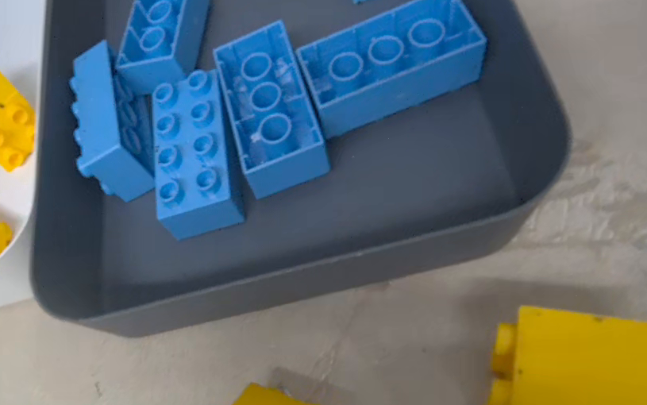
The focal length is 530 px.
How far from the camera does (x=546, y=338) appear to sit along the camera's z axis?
156 mm

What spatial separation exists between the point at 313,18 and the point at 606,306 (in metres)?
0.169

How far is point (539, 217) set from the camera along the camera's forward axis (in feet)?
0.680

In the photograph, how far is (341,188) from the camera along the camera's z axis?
0.223 metres

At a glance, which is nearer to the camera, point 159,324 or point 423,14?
point 159,324

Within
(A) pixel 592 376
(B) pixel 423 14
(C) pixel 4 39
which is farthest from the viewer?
(C) pixel 4 39

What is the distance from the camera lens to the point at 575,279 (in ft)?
0.638

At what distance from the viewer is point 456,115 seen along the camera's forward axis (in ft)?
0.757

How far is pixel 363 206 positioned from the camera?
0.218 metres

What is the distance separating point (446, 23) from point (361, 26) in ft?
0.115

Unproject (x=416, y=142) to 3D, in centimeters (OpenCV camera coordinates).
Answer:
(3.4, -2.1, 22.8)

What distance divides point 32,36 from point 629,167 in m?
0.314

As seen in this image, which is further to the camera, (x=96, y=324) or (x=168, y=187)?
(x=168, y=187)

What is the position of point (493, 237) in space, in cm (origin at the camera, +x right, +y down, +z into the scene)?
(5.1, 1.2, 18.1)

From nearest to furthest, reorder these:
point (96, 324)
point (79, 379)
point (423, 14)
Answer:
point (96, 324)
point (79, 379)
point (423, 14)

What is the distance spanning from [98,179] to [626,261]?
0.689ft

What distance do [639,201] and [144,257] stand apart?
183mm

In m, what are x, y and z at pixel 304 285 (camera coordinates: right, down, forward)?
(-0.008, 0.027, 0.182)

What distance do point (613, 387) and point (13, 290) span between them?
0.706ft

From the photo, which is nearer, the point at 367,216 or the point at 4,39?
the point at 367,216

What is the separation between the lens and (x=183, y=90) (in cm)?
23.4

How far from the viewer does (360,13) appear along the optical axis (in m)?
0.266

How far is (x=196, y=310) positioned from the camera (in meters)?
0.185
